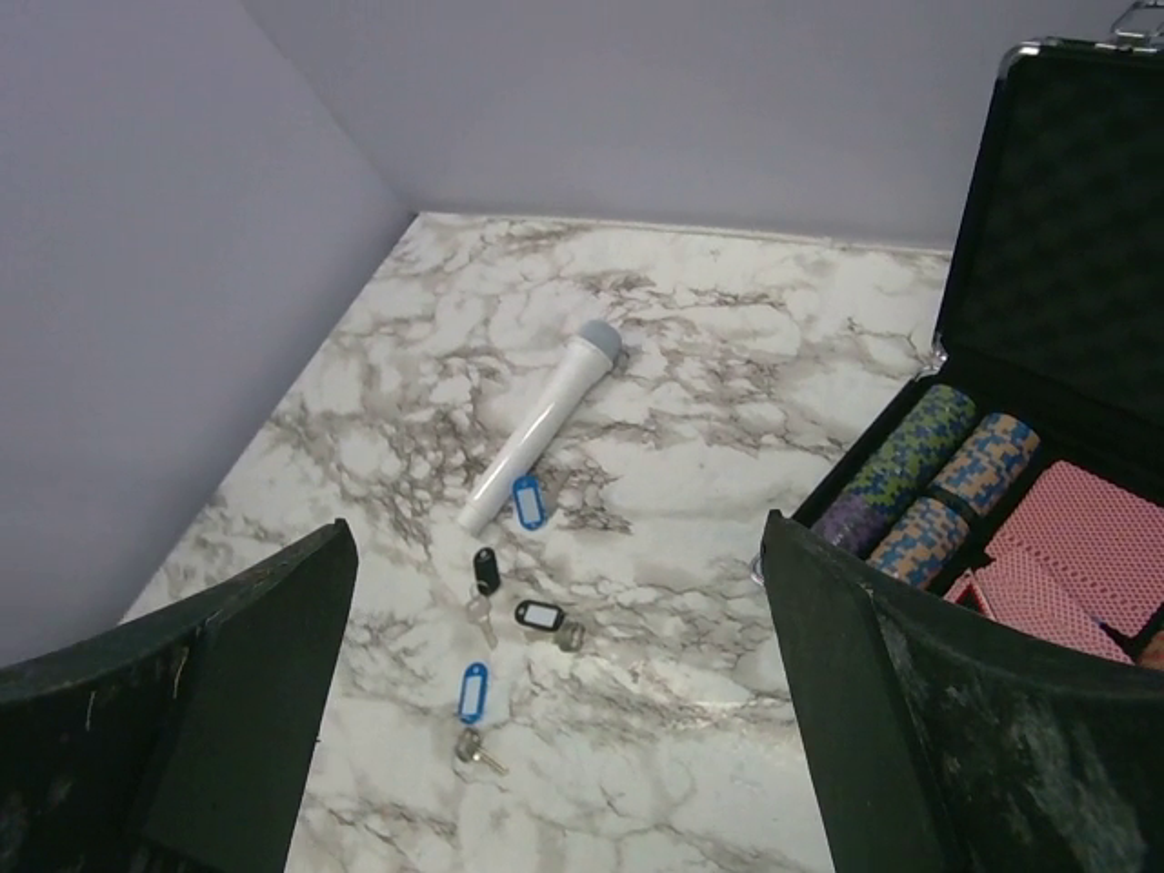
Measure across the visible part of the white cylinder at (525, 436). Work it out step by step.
Real size ≈ 20.4 cm
Edge pixels: (459, 521), (596, 347)
Apparent size = √((596 − 459)² + (521 − 347)²) = 221 px
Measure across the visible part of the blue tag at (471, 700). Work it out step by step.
Real size ≈ 4.9 cm
Edge pixels: (468, 725), (477, 662)
Apparent size = √((477 − 468)² + (725 − 662)²) = 64 px
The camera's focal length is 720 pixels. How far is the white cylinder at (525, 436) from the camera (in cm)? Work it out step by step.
Distance from the camera = focal length × real size ÷ apparent size = 720 × 20.4 ÷ 221 = 66.5 cm
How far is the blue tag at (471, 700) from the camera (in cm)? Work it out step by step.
Distance from the camera = focal length × real size ÷ apparent size = 720 × 4.9 ÷ 64 = 55.1 cm
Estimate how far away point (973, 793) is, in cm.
7.0
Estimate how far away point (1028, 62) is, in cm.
38.8
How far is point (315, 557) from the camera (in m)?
0.126
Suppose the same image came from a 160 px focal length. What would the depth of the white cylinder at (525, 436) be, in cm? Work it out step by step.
Distance from the camera = focal length × real size ÷ apparent size = 160 × 20.4 ÷ 221 = 14.8 cm
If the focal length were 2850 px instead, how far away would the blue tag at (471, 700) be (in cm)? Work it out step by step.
Distance from the camera = focal length × real size ÷ apparent size = 2850 × 4.9 ÷ 64 = 218.2 cm
